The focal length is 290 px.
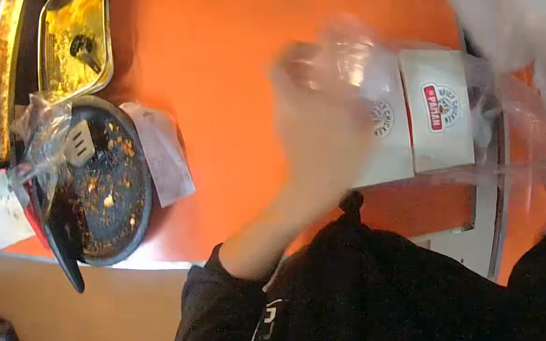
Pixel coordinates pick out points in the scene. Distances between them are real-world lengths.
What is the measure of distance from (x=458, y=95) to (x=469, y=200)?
293 millimetres

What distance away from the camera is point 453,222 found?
0.524 meters

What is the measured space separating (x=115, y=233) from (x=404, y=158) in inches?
21.79

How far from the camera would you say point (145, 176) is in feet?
1.643

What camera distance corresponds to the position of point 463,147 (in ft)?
1.178

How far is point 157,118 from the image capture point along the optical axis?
0.508 metres

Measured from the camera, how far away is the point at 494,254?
49.1 centimetres

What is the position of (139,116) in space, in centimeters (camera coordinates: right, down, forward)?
(-24.5, -9.8, 48.0)

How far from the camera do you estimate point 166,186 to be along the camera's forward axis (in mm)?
519

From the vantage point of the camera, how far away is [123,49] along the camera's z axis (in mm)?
528

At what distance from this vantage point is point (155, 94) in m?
0.538

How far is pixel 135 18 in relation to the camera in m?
0.512

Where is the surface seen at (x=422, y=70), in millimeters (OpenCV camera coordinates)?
(208, -143, 349)

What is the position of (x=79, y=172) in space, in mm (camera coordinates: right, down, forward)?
(-425, 6, 523)
